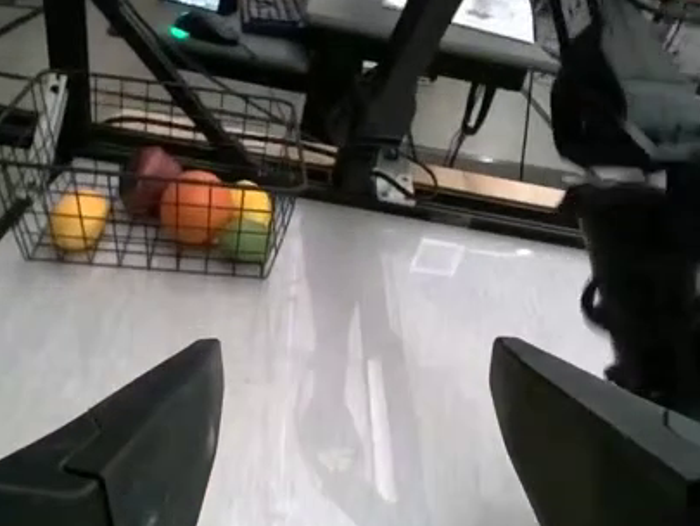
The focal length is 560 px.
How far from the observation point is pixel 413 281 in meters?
0.650

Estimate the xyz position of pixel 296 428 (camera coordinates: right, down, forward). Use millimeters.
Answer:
(-44, 133, 450)

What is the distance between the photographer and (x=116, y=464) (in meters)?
0.060

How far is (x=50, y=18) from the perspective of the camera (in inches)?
23.74

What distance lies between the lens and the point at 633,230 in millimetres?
335

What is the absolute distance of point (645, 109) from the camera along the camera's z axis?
13.53 inches

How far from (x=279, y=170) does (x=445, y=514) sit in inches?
18.66

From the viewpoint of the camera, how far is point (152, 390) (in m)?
0.080

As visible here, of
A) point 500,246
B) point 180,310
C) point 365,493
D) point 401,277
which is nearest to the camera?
point 365,493

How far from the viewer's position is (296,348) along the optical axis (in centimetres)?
52.0

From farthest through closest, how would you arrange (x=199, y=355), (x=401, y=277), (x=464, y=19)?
(x=464, y=19) → (x=401, y=277) → (x=199, y=355)

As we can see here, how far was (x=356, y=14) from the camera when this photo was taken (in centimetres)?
101.5

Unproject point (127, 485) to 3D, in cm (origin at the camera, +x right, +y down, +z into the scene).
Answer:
(-2.6, 2.5, 6.2)

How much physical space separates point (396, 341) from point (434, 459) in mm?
133

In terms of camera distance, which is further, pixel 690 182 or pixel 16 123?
pixel 16 123

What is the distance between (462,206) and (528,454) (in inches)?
28.82

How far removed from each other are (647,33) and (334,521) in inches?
15.14

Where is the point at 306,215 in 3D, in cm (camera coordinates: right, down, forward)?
(-5.6, -6.0, 71.5)

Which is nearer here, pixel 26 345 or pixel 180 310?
pixel 26 345

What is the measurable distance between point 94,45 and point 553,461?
754 millimetres

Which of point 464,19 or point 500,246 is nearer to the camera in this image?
point 500,246

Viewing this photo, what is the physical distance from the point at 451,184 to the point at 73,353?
57.7 centimetres

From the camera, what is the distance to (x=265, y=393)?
1.541 feet
